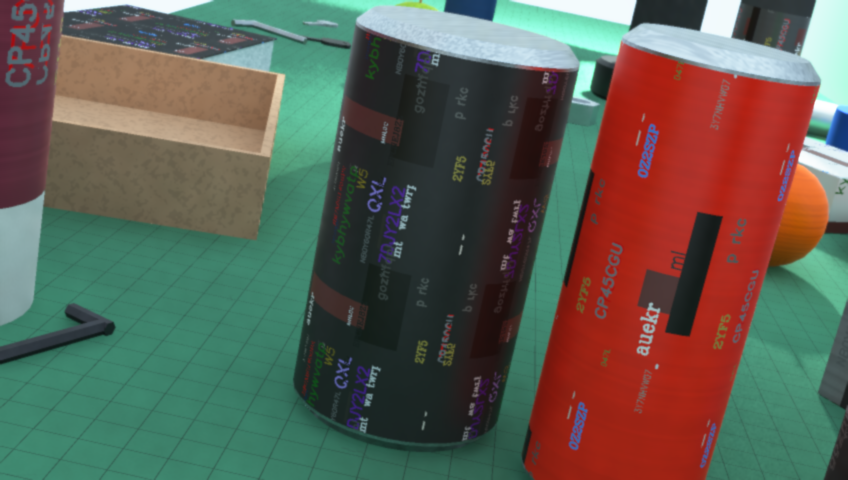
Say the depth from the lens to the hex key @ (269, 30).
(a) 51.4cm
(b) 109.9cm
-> b
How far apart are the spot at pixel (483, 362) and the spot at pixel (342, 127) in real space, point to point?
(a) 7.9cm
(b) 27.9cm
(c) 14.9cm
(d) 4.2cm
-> a
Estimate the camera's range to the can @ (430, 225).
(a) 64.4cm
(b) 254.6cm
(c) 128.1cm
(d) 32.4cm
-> d
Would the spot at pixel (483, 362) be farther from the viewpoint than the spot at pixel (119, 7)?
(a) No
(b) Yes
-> a
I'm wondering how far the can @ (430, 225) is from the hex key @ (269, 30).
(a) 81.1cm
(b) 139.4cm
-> a
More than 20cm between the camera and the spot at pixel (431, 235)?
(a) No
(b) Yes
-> b
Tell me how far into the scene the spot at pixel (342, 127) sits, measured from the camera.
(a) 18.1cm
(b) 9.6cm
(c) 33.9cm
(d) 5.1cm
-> c
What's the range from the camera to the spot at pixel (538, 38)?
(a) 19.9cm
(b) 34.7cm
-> b
